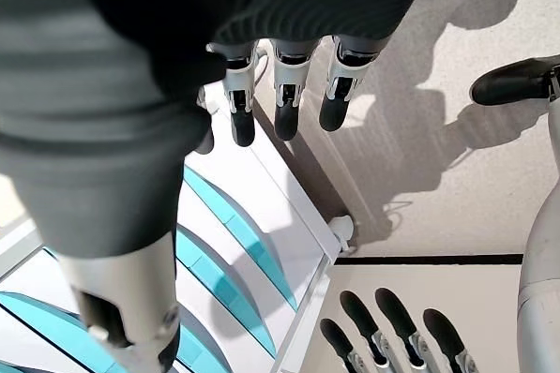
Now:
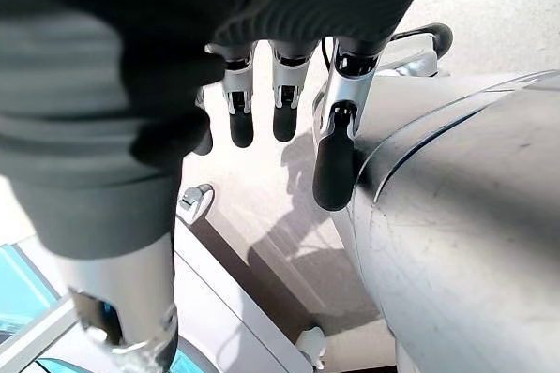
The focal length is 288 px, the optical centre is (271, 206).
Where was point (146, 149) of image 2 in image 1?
on the gripper
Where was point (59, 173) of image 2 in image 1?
on the gripper
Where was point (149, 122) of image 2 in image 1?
on the gripper
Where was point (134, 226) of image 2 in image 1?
on the gripper
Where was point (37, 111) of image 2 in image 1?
on the gripper
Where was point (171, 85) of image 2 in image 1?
on the gripper
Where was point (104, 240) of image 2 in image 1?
on the gripper
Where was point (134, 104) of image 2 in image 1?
on the gripper
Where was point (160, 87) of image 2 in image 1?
on the gripper
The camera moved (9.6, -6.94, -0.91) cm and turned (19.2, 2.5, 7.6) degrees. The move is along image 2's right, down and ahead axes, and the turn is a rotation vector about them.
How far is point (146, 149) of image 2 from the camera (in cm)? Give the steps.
Same point in image 1: it moves with the camera, so can't triangulate
Depth by eye ≈ 5.0 cm
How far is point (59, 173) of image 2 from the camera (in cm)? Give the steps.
Same point in image 1: it moves with the camera, so can't triangulate
Depth by eye ≈ 4.7 cm
